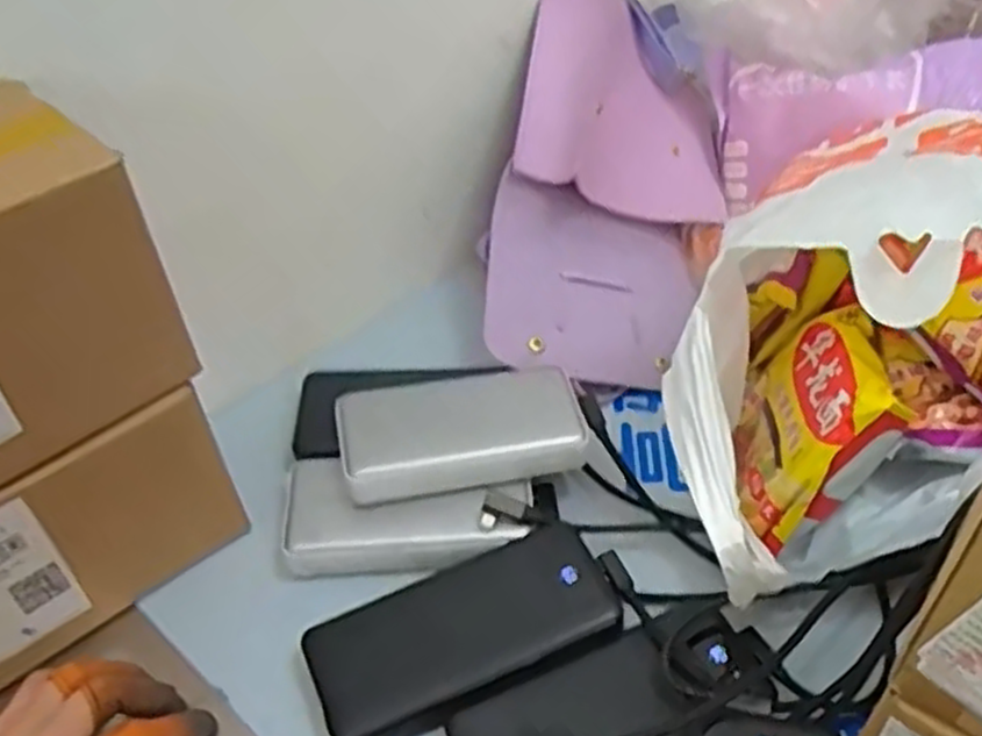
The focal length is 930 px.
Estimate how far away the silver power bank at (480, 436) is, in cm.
55.4
